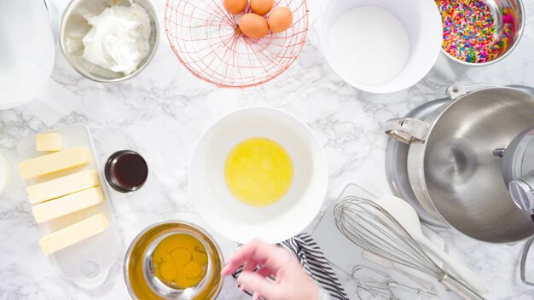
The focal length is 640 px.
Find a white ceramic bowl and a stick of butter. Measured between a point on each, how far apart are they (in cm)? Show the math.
White ceramic bowl: at (239, 211), depth ≈ 107.7 cm
Stick of butter: at (67, 204), depth ≈ 103.0 cm
Difference across the image ≈ 27.5 cm
Depth difference = 107.7 - 103.0 = 4.7 cm
Straight-line distance = sqrt(difference across the image^2 + depth difference^2) = sqrt(27.5^2 + 4.7^2) = 27.9 cm
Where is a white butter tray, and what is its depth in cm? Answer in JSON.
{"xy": [95, 247], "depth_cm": 108.0}
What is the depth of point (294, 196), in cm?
107.5
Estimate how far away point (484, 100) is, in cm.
101.7
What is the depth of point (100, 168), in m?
1.085
